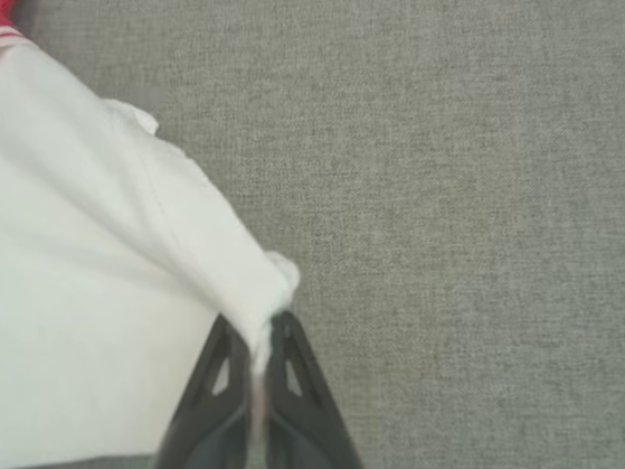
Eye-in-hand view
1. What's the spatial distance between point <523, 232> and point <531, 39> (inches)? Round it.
3 in.
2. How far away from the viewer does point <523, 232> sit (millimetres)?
174 mm.
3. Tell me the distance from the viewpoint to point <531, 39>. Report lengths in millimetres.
205 mm.
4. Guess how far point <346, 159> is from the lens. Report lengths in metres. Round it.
0.18 m.
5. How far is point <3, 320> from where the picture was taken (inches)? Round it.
5 in.
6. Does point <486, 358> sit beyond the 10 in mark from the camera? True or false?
False.
